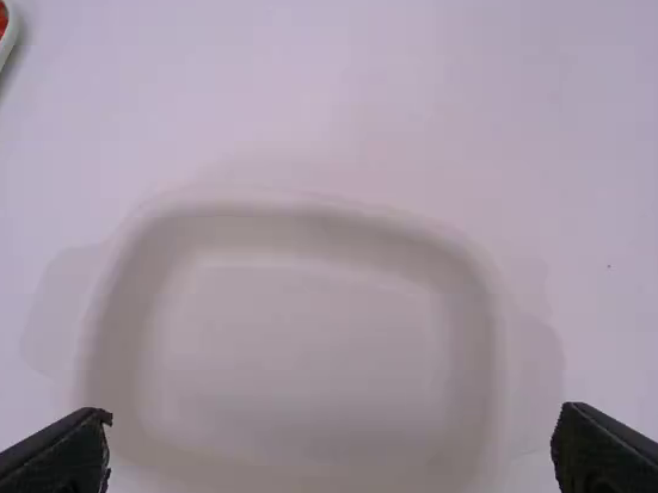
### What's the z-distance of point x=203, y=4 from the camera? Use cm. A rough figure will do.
33 cm

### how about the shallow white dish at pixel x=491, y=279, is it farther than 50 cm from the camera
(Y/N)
N

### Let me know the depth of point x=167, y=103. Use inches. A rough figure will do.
12 in

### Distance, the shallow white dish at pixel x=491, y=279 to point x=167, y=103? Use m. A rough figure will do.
0.22 m

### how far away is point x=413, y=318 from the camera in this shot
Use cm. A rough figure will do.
25 cm

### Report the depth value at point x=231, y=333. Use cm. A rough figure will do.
24 cm

